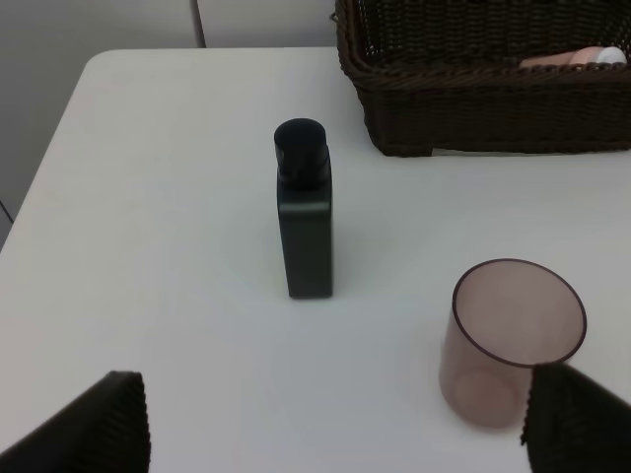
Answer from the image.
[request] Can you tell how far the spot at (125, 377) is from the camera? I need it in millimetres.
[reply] 114
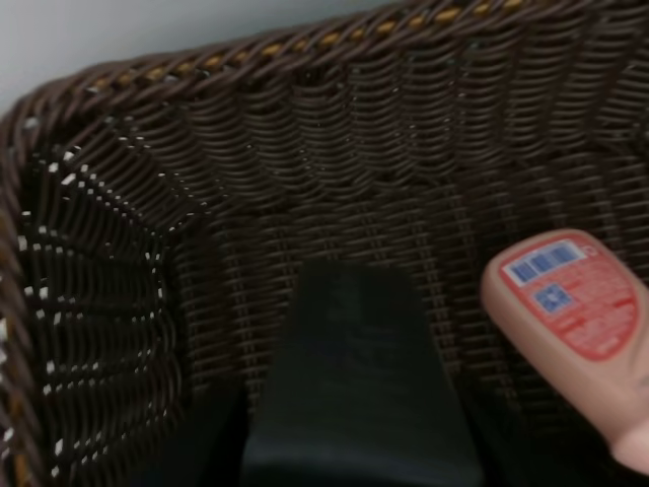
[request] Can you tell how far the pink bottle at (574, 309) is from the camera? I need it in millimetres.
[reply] 224
